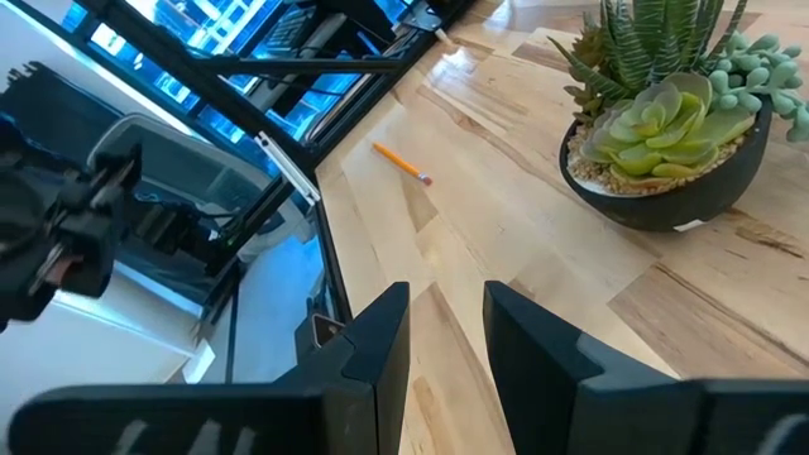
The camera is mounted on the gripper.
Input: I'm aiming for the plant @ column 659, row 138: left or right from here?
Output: right
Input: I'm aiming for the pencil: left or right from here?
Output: left
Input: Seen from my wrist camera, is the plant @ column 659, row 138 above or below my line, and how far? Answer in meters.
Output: up 0.028 m
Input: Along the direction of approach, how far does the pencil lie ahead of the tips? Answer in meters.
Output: 0.393 m
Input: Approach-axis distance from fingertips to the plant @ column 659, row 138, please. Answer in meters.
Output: 0.102 m
